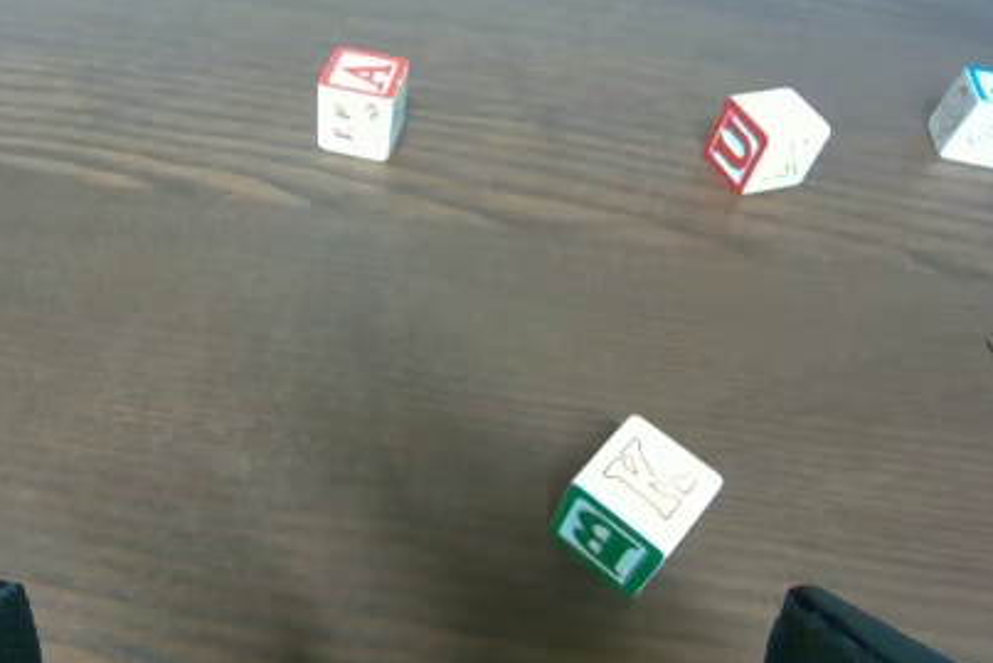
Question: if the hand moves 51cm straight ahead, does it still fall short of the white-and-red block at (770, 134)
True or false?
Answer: false

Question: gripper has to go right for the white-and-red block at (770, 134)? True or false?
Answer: true

